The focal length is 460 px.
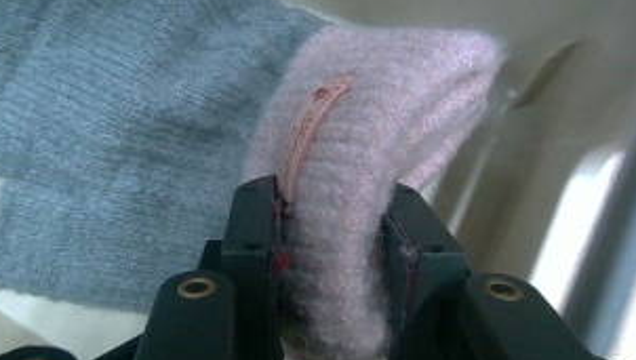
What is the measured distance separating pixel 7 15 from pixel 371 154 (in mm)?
95

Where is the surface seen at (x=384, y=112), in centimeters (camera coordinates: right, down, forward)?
(1.3, -1.3, 9.4)

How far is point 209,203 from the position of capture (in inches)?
4.29

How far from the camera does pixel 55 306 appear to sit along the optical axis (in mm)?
182

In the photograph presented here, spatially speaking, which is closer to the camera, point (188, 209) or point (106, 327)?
point (188, 209)

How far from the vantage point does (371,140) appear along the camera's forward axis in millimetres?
92

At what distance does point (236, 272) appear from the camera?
7.1 cm

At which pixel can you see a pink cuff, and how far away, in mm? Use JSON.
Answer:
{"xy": [380, 87], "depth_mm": 98}

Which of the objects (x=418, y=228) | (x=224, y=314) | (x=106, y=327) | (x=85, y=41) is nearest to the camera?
(x=224, y=314)

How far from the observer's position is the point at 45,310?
18.2 cm

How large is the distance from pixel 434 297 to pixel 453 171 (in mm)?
110

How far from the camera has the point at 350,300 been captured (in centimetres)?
8.3

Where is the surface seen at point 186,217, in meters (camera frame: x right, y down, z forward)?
(-0.032, 0.009, 0.107)

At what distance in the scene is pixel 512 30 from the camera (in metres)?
0.163

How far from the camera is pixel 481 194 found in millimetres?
173

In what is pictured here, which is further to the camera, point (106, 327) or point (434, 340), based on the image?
point (106, 327)

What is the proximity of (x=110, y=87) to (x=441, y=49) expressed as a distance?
7.5 centimetres
